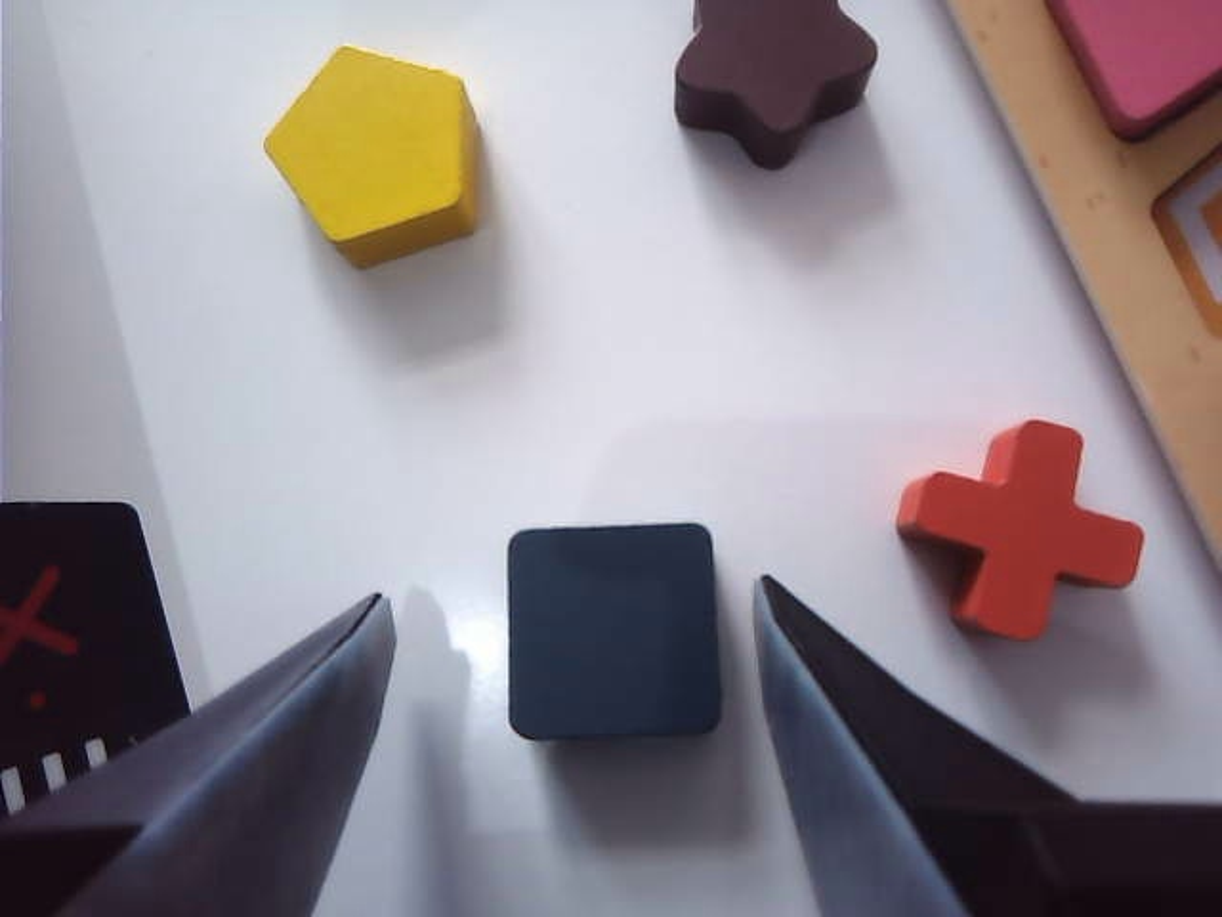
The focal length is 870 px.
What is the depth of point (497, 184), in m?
0.159
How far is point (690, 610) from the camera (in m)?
0.136
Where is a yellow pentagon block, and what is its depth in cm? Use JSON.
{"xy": [377, 151], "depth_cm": 14.7}
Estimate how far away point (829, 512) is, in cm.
15.0
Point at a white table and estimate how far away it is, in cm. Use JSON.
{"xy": [631, 344], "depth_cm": 15.5}
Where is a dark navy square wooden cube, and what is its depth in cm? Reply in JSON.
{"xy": [611, 627], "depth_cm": 13.6}
